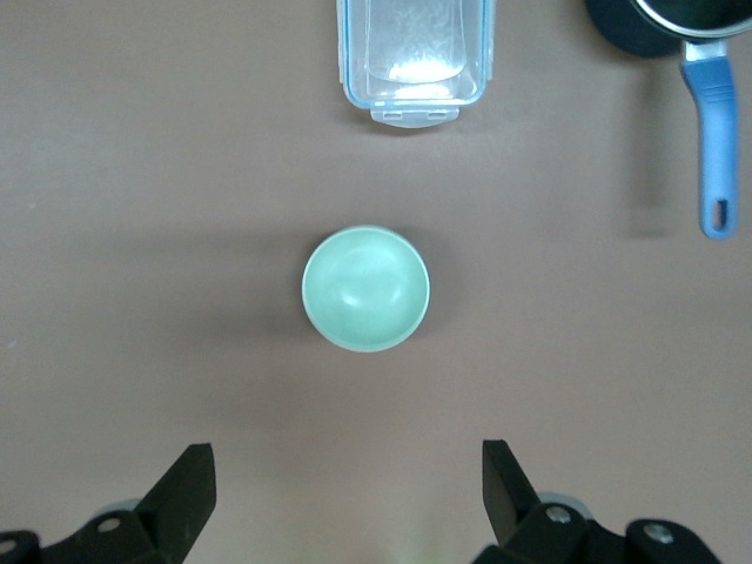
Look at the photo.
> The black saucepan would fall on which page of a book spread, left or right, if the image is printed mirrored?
left
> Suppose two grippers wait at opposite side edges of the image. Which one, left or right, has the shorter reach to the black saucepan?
right
